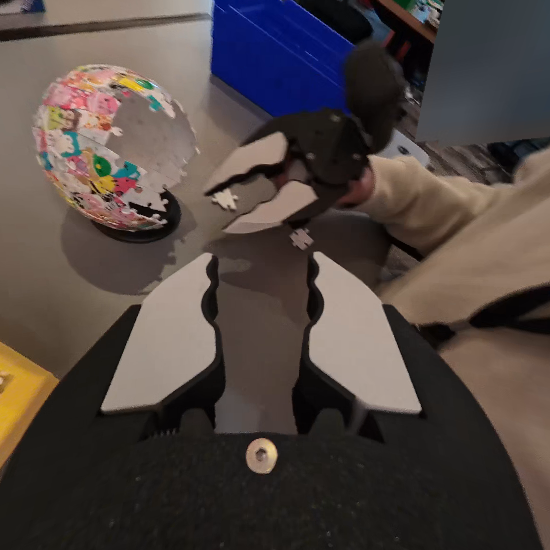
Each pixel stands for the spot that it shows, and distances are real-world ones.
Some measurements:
Judging from the image, how far is the point at (394, 254) from the point at (398, 547)?
Approx. 46.2 cm.
Please identify which of the point at (398, 547) and the point at (394, 254) is nearest the camera.
The point at (398, 547).
How far back from the point at (378, 65) is the point at (511, 450) along the optical axis?
Approx. 2.5 cm.
